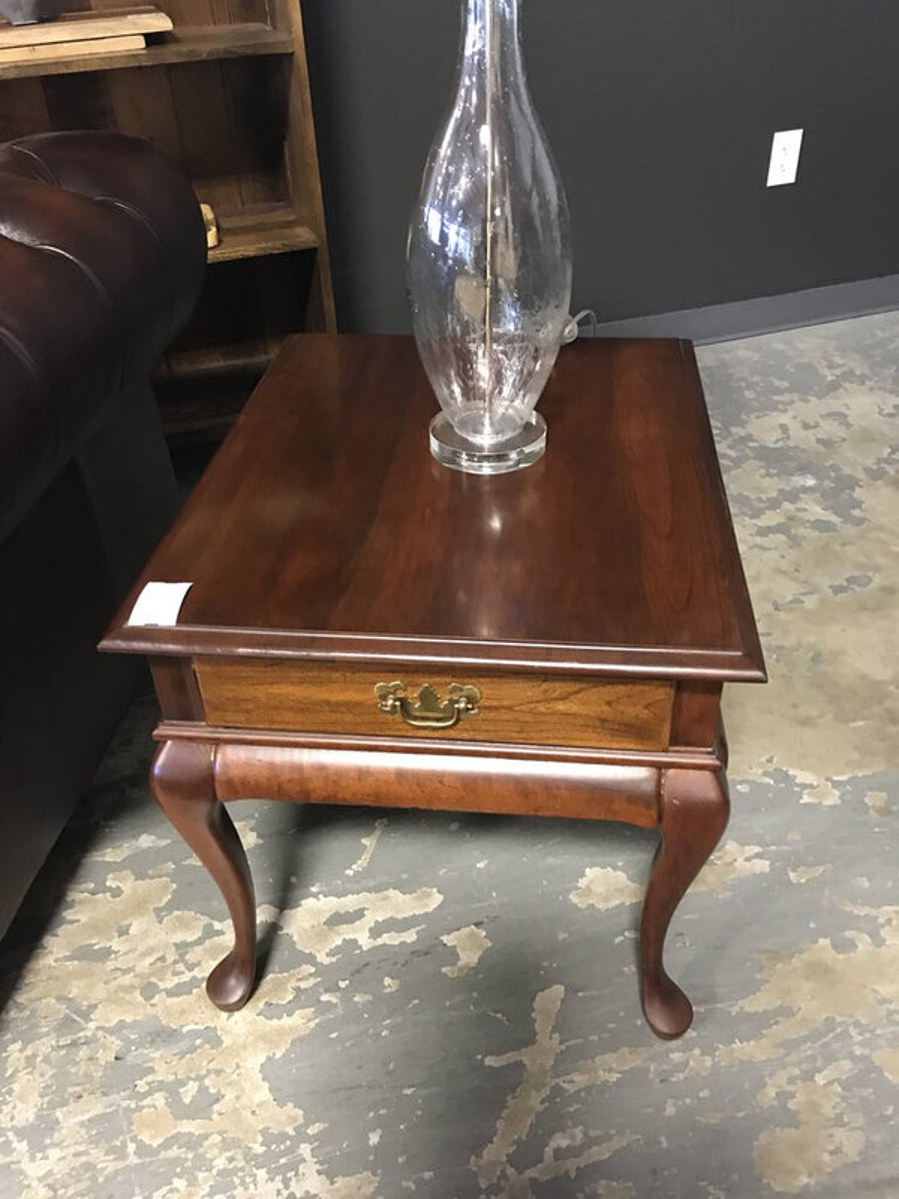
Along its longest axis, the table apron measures 0.42 m.
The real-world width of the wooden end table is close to 0.62 m.
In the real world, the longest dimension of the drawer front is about 0.43 m.
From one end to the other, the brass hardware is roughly 0.09 m.
